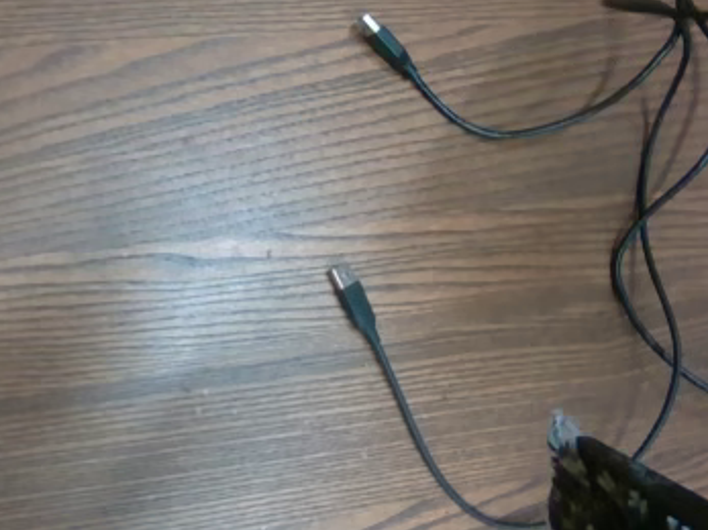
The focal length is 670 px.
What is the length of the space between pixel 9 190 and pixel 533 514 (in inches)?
14.03

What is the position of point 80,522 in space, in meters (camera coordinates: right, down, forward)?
(-0.143, 0.136, 0.335)

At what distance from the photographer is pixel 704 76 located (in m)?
0.496

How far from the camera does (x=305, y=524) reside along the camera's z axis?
37.5cm

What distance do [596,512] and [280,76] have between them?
0.343 metres

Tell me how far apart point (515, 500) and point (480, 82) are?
0.841 feet

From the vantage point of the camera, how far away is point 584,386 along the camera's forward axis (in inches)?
17.37

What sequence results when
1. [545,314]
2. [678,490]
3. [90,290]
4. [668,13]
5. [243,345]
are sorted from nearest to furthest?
[678,490] → [90,290] → [243,345] → [545,314] → [668,13]

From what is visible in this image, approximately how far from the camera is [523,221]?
1.438ft

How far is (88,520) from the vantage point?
13.26 inches

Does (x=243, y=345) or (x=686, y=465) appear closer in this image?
(x=243, y=345)

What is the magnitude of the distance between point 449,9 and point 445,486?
29.5 centimetres

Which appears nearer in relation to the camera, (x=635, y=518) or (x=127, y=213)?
(x=635, y=518)

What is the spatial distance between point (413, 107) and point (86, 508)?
11.79 inches

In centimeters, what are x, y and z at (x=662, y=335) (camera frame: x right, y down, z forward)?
(19.2, 4.4, 46.3)

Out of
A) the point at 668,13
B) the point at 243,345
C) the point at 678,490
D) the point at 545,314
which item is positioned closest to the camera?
the point at 678,490

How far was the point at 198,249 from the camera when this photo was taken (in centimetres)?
36.8

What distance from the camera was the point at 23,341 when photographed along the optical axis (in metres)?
0.332

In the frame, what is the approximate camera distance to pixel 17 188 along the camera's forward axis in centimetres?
33.7

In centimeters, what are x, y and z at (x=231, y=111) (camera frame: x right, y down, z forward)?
(-7.2, -9.1, 38.2)

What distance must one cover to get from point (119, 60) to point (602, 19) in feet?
1.064

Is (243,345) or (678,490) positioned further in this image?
(243,345)

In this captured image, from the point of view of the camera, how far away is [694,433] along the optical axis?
1.521 ft
